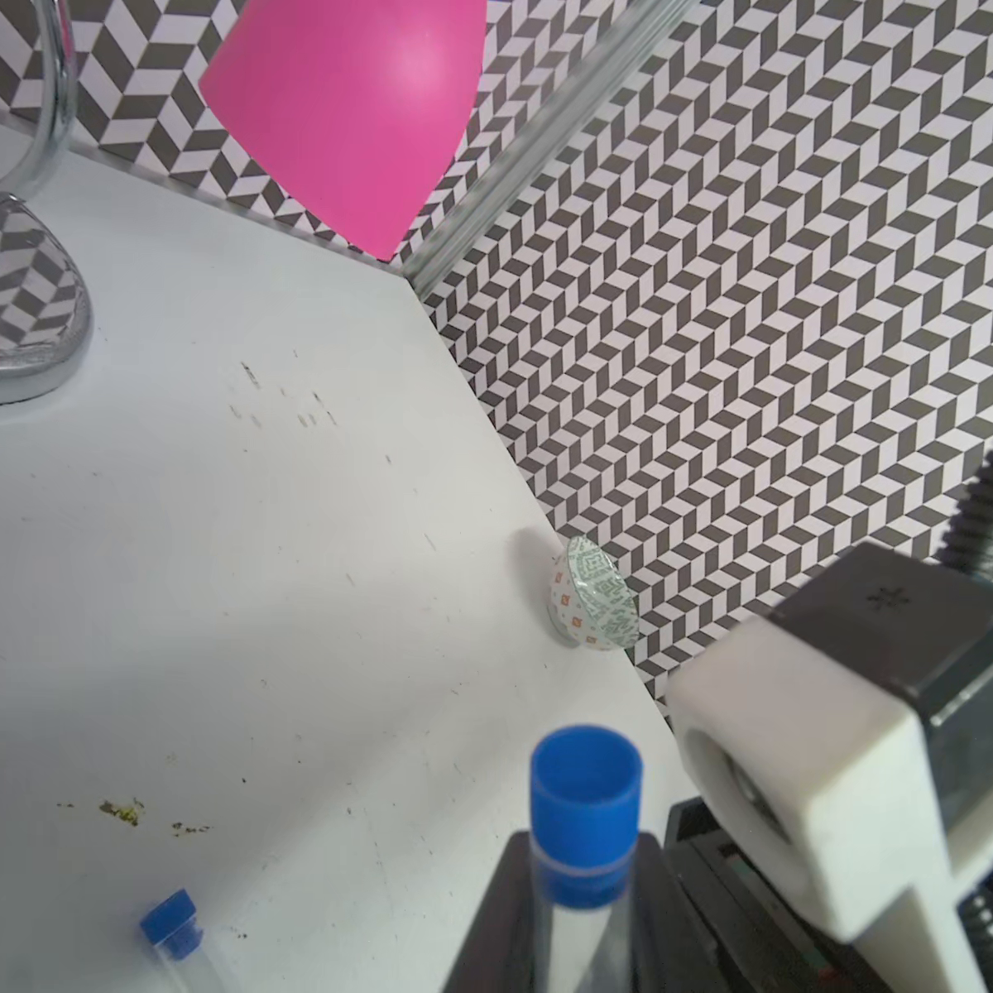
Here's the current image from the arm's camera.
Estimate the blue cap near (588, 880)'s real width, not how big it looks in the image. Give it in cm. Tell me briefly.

Best guess: 1.3 centimeters.

